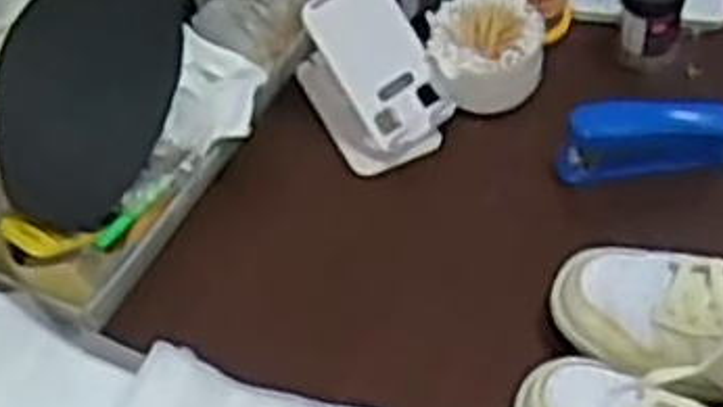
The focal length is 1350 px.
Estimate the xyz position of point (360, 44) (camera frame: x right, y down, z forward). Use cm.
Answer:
(-0.1, -11.5, 97.5)

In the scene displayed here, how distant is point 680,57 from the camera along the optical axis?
1.017 metres

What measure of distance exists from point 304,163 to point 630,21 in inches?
10.30

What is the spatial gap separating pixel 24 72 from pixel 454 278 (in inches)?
13.22

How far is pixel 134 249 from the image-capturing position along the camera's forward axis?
0.915m

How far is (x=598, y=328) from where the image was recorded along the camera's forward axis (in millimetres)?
827

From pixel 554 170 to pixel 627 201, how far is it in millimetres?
57

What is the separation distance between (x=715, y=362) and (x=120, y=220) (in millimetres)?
398

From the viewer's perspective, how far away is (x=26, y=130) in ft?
3.098

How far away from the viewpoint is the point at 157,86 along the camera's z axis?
99.1 centimetres

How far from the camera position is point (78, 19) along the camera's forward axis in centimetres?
97.5

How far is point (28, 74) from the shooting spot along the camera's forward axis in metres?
0.946

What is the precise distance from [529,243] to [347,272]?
0.131 m

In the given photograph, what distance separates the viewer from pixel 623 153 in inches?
37.39

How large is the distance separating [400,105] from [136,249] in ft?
0.720

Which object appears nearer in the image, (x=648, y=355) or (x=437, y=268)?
(x=648, y=355)

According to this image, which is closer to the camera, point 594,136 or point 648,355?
point 648,355

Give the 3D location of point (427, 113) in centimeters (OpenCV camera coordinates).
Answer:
(4.8, -6.6, 99.4)

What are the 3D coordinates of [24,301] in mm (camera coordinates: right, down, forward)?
(-217, 63, 869)

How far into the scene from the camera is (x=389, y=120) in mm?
986

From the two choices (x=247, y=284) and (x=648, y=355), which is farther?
(x=247, y=284)
